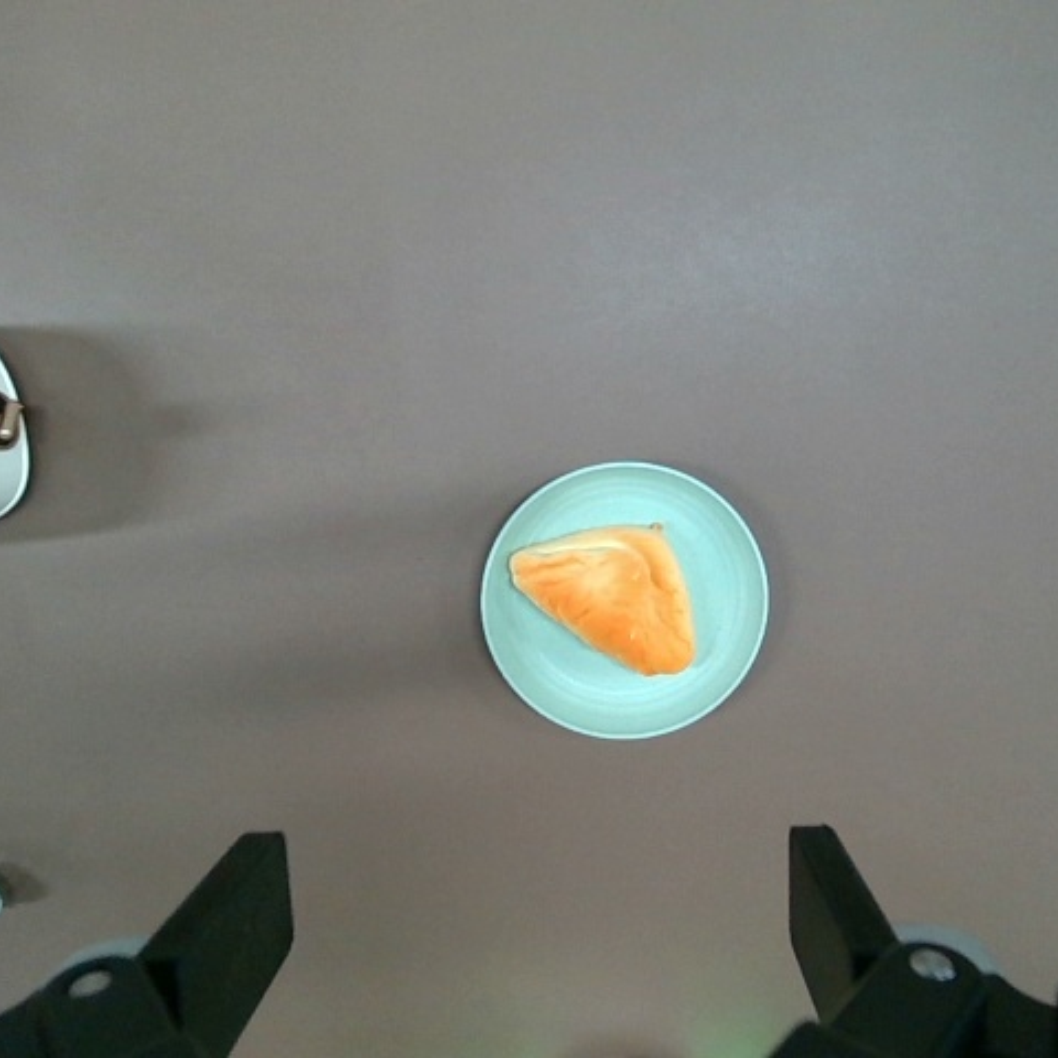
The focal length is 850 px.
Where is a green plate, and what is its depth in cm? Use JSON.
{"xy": [569, 682], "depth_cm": 61.2}
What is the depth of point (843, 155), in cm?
55.9
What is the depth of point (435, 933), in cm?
65.6
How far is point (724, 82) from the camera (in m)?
0.55
